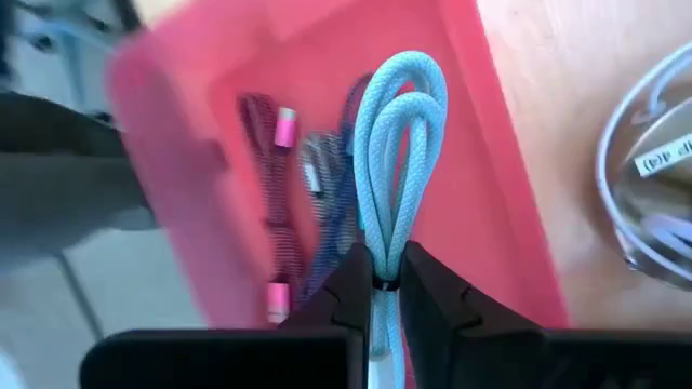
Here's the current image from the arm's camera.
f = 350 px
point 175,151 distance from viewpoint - 8.3 inches
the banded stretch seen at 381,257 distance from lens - 3.7 inches
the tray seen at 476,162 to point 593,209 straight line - 2.6 inches
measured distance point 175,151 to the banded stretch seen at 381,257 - 6.6 inches
